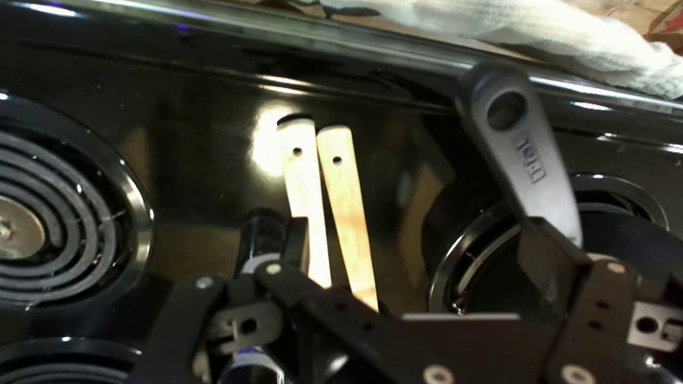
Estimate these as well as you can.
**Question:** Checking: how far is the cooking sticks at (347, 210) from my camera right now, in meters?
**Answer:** 0.298

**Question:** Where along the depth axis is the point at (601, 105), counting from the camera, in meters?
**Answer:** 0.290

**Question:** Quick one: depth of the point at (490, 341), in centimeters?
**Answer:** 8.9

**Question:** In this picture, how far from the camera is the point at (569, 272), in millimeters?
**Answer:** 127

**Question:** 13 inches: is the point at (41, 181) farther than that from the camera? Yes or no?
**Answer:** no

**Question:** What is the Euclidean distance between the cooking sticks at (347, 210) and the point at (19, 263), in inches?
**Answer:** 9.5

